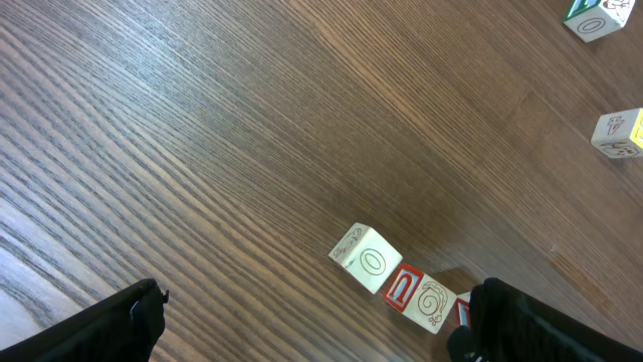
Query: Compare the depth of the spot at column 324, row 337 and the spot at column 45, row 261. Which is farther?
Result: spot at column 324, row 337
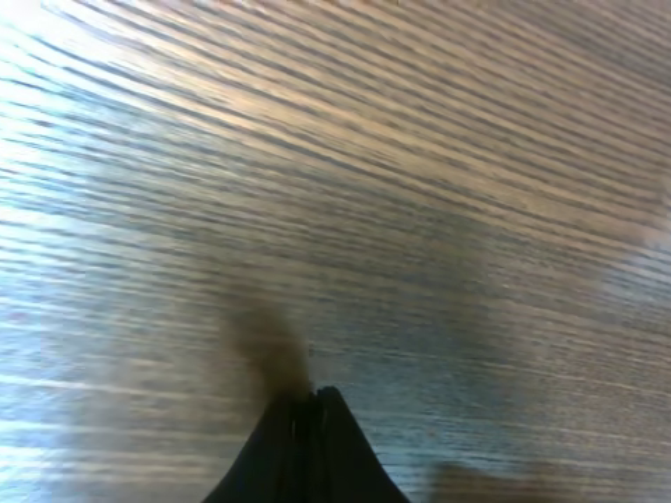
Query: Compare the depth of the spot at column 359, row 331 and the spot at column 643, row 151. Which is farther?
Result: spot at column 643, row 151
